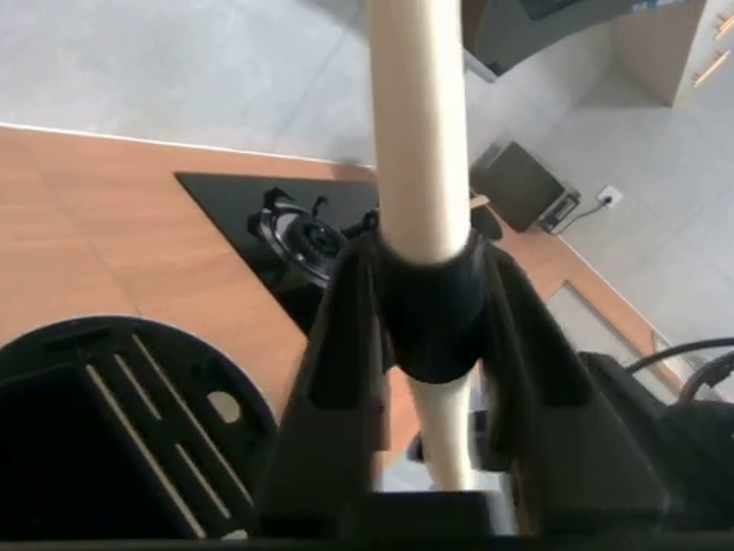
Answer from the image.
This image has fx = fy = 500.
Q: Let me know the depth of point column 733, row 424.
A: 5.9 in.
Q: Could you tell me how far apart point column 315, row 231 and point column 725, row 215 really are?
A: 67.5 in.
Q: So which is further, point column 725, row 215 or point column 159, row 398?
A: Point column 725, row 215.
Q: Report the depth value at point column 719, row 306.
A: 68.2 in.
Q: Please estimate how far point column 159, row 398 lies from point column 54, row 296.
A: 11.8 in.
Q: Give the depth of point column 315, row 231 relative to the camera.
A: 29.1 in.
